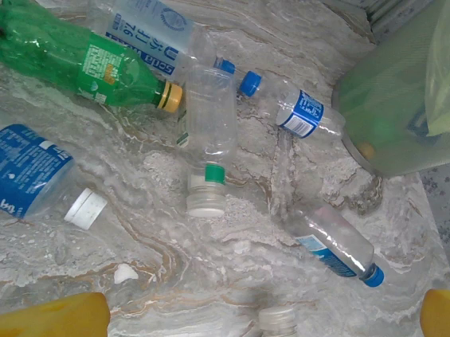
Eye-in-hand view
Query: If a crop mistakenly cut the green bottle at <80, 56> out of the photo, which half was kept, right or left?
Result: Right.
Query: What sign is the green bottle at <80, 56>'s horizontal offset from centre if rightward counts as positive, negative or positive?
Result: Negative.
Query: Would shifting the blue-labelled bottle at <32, 171> to the left, in the camera's view, reduce its clearance from the blue-capped bottle at <334, 243>?
Result: No.
Query: If the blue-capped bottle at <334, 243> were picked up and set down right beside the blue-labelled bottle at <32, 171>, would it have moved mostly toward the camera or away from the camera?
Result: Toward the camera.
Query: If you stood opposite the camera facing the lens, which side is the blue-labelled bottle at <32, 171> on, left or right?
Result: Right.
Query: Using a camera frame where z increases straight out from the lens, is the z value of the blue-labelled bottle at <32, 171> smaller than that of the blue-capped bottle at <334, 243>?
Result: Yes.
